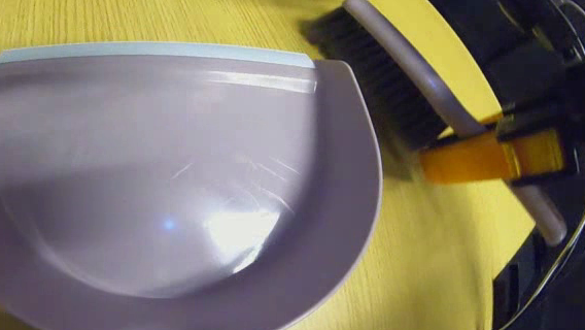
Query: Would you say the spot at (409, 270) is behind the spot at (108, 175), depth-wise, from the camera's view?
Result: Yes
Query: Would you say the spot at (15, 278) is behind the pale lilac dustpan located at (161, 178), depth-wise, from the camera's view?
Result: No
Query: Would you say the spot at (325, 178) is behind the spot at (171, 262), depth-wise, from the camera's view?
Result: Yes
Query: The spot at (172, 84) — depth (inches)? Digits only.
Result: 6.3
Query: Tell me the distance between the camera and the spot at (211, 194). (Unit: inches) Digits only.
Result: 6.1
Query: I need the actual distance from the pale lilac dustpan located at (161, 178) to the spot at (211, 194), not the on-screen one. (Unit: inches) Digits only.
Result: 1.0
Query: Estimate the distance that separates the spot at (171, 262) and the spot at (15, 278). (Unit: inches) Digits only.
Result: 2.7
